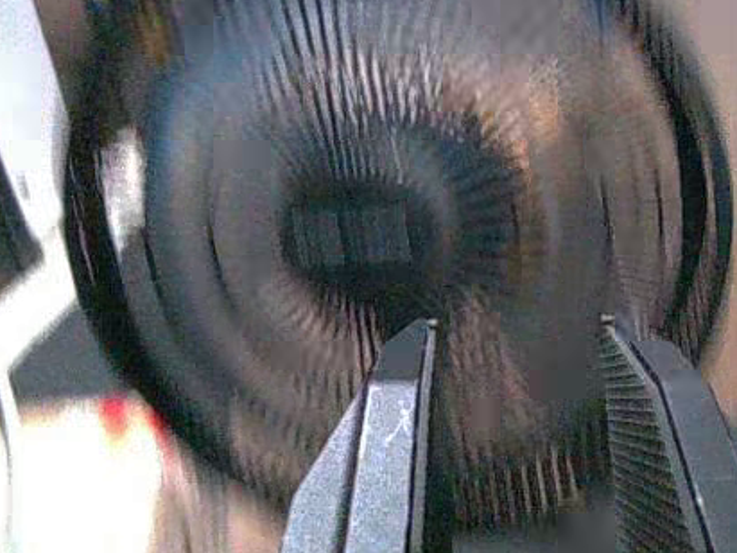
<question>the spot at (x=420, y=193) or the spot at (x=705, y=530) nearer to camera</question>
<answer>the spot at (x=705, y=530)</answer>
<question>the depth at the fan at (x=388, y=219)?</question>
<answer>roughly 355 mm</answer>
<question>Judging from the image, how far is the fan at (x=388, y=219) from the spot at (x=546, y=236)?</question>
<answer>roughly 77 mm</answer>
